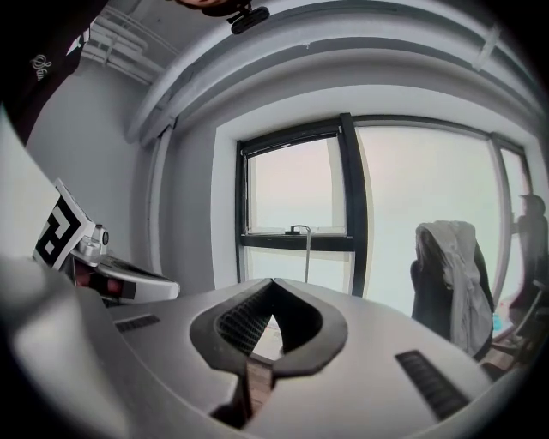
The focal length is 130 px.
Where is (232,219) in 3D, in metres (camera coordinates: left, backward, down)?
(0.350, -1.030, 0.011)

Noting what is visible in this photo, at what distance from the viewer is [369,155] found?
0.729 metres

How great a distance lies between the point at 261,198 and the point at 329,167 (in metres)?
0.595

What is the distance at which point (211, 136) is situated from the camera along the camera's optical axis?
2.837ft

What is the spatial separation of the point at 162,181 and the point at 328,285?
1862 mm

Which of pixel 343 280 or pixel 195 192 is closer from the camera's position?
pixel 343 280

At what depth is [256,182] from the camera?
1110 mm

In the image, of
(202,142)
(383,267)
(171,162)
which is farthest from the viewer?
(171,162)

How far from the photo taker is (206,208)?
0.851 metres

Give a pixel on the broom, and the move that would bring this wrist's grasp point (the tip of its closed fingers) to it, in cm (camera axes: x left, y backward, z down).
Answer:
[308, 249], offset (-21.9, -71.0, 15.1)

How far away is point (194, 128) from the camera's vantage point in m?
0.997

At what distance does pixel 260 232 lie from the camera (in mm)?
1075

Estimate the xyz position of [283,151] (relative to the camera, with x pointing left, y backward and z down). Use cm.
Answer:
(-6.4, -100.3, -55.0)

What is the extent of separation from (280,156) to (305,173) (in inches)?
10.45

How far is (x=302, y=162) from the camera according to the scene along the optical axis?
0.945 meters

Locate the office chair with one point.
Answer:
[433, 298]

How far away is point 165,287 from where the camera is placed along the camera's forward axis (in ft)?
0.329

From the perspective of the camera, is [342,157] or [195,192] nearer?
[342,157]

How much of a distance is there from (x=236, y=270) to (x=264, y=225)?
44.9 cm
